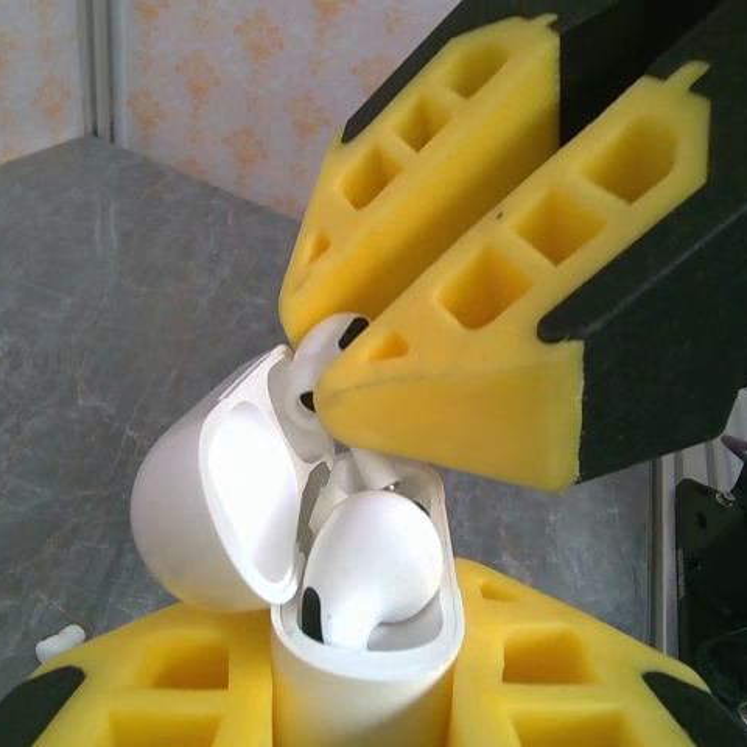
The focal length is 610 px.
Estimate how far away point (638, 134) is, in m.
0.077
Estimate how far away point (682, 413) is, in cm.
9.2
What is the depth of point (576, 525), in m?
0.446
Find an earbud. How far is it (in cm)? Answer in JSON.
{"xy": [377, 556], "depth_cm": 6.4}
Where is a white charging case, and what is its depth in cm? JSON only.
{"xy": [227, 486], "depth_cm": 6.1}
